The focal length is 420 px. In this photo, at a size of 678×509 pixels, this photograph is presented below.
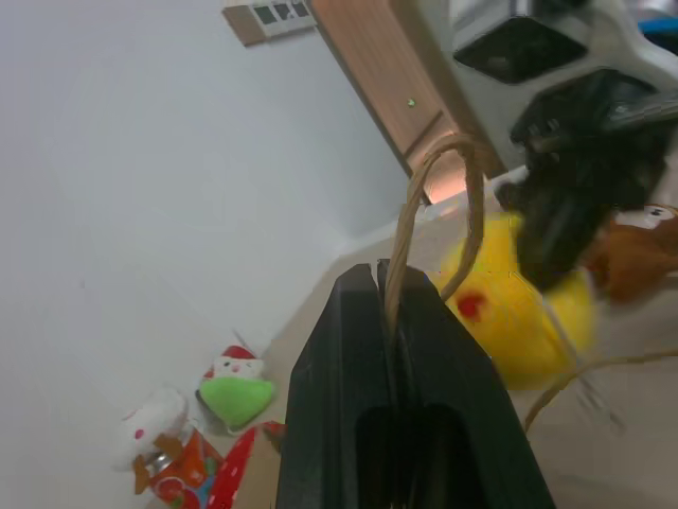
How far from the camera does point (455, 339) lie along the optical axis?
67mm

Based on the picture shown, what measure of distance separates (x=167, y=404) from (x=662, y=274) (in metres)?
0.482

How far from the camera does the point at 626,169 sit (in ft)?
0.565

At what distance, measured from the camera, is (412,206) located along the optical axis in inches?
3.29

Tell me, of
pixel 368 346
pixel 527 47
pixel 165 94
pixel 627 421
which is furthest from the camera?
pixel 165 94

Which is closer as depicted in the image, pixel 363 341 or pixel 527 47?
pixel 363 341

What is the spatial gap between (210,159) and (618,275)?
27.97 inches

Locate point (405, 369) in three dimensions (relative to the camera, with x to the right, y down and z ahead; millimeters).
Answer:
(10, 17, 64)

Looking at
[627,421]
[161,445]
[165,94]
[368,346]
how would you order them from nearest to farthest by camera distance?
[368,346] → [627,421] → [161,445] → [165,94]

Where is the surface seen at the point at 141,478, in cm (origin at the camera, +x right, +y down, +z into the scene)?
(-19.8, 22.3, 41.2)

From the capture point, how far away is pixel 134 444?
0.417m

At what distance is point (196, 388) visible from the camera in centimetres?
64.4

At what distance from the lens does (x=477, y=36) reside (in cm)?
16.6

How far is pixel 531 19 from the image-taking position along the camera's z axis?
15.1cm

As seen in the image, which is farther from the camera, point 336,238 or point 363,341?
point 336,238

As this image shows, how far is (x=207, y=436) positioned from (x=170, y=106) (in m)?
0.600

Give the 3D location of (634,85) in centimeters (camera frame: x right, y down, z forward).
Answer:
(11.2, -6.5, 16.0)

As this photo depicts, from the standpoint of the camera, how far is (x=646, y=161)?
17.0 centimetres

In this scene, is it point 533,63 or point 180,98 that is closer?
point 533,63

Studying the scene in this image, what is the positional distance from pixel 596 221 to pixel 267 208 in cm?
75.1

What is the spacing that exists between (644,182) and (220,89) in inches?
34.67

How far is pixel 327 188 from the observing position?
1.041 m
